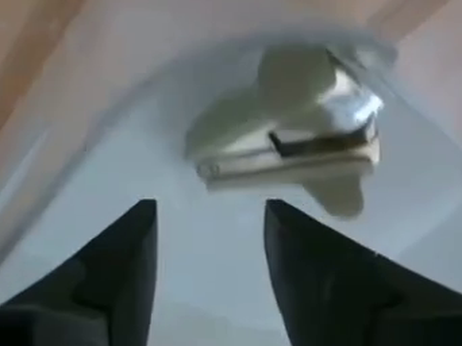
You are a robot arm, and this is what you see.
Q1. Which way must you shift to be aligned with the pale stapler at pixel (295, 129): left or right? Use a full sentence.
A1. The pale stapler at pixel (295, 129) lies to the gripper's right.

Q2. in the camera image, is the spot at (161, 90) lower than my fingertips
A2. No.

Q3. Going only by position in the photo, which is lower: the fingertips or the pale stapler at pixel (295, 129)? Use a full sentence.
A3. In the photo, the fingertips appear lower than the pale stapler at pixel (295, 129).

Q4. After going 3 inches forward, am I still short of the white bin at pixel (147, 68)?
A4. No.

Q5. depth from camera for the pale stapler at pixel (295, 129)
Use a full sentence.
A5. The pale stapler at pixel (295, 129) sits 5 inches from the camera.

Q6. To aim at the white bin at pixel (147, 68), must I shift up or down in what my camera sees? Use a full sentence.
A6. In image space, the end effector points at the white bin at pixel (147, 68) after moving up.

